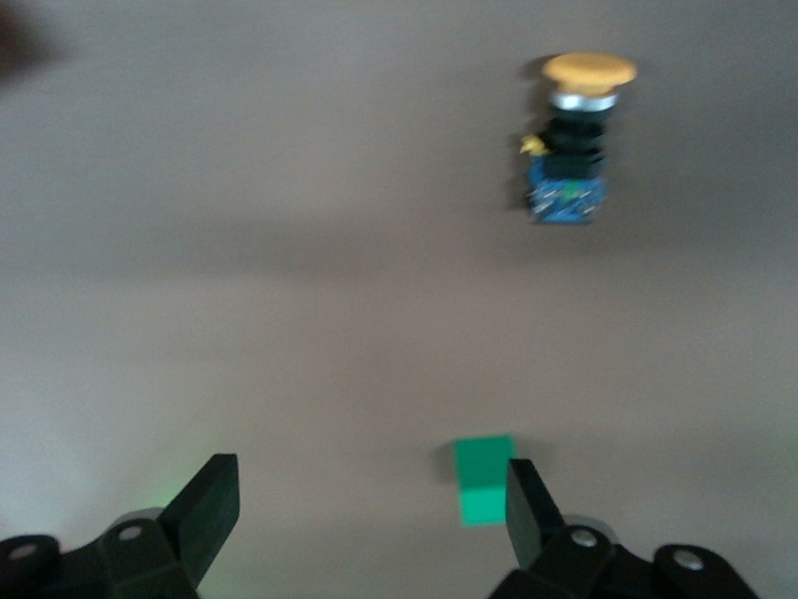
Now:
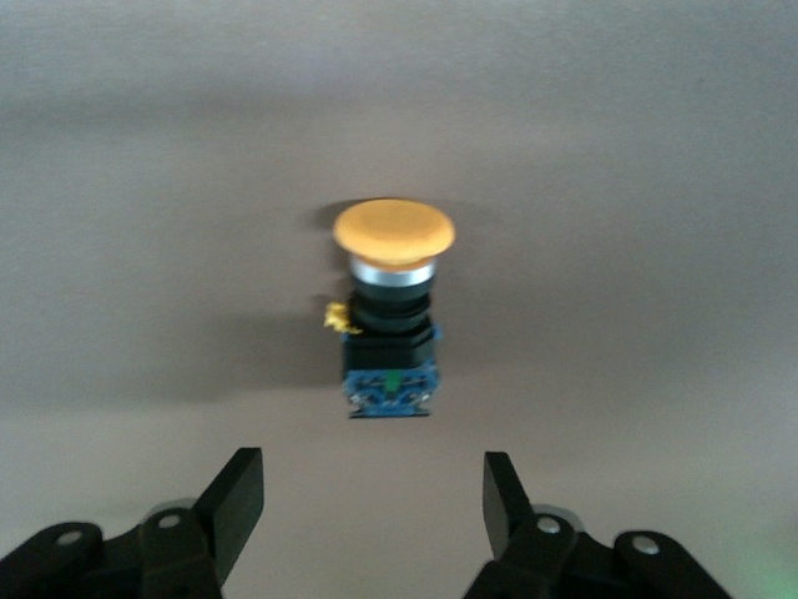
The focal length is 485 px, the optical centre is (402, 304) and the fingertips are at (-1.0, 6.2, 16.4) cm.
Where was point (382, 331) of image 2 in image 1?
[569, 149]
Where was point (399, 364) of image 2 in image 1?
[578, 176]
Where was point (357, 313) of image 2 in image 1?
[552, 137]
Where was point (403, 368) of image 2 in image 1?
[580, 180]
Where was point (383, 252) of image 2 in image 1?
[585, 80]
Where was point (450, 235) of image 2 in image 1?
[634, 71]
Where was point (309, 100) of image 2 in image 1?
out of view
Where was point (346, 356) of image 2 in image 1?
[538, 172]
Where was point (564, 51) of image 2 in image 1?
out of view
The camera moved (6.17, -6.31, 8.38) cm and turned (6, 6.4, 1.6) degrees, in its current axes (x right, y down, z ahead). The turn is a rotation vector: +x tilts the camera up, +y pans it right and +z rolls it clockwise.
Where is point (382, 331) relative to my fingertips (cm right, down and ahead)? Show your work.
Match in image 1: (569, 149)
Lens distortion: small
With the camera's turn undone = (569, 149) rotated by (-6, -6.4, -1.6) degrees = (503, 204)
Shift in y = 204 − 331 = -127 px
Pixels from centre = 204 − 304 = -100 px
Depth = (focal length × move down − pixels from centre × move ahead) / shift = (485 × (-6.31) − (-100) × 8.38) / (-127) = (-3060.35 − (-838)) / (-127) = -2222.35 / (-127) = 17.5 cm
Right of the camera = (x − centre x) × depth / focal length = (382 − 402) × 17.5 / 485 = -0.7 cm
Down from the camera = (y − centre y) × depth / focal length = (331 − 304) × 17.5 / 485 = 1.0 cm
From the fingertips = (right, down, depth) − fingertips = (-0.7, 1.0, 17.5) − (-1.0, 6.2, 16.4) = (0.3, -5.2, 1.1) cm
Between the fingers? no
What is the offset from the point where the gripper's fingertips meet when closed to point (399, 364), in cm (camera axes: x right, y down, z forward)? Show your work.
Match in image 1: (578, 176)
Lens distortion: small
With the camera's turn undone = (578, 176) rotated by (-6, -6.4, -1.6) degrees = (513, 228)
Shift in y = 228 − 364 = -136 px
Pixels from centre = 228 − 304 = -76 px
Depth = (focal length × move down − pixels from centre × move ahead) / shift = (485 × (-6.31) − (-76) × 8.38) / (-136) = (-3060.35 − (-636.88)) / (-136) = -2423.47 / (-136) = 17.8 cm
Right of the camera = (x − centre x) × depth / focal length = (399 − 402) × 17.8 / 485 = -0.1 cm
Down from the camera = (y − centre y) × depth / focal length = (364 − 304) × 17.8 / 485 = 2.2 cm
From the fingertips = (right, down, depth) − fingertips = (-0.1, 2.2, 17.8) − (-1.0, 6.2, 16.4) = (0.9, -4.0, 1.4) cm
Between the fingers? no
